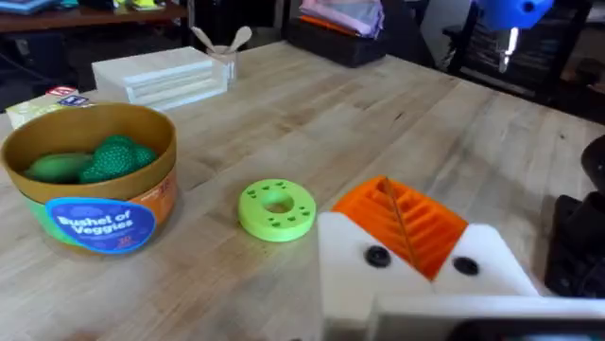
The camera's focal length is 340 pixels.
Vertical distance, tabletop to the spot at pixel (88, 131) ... 7.3 cm
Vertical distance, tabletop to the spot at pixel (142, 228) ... 3.4 cm
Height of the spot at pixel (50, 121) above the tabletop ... 9.1 cm
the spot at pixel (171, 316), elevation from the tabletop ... 0.0 cm
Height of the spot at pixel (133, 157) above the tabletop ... 9.7 cm
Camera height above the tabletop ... 28.2 cm
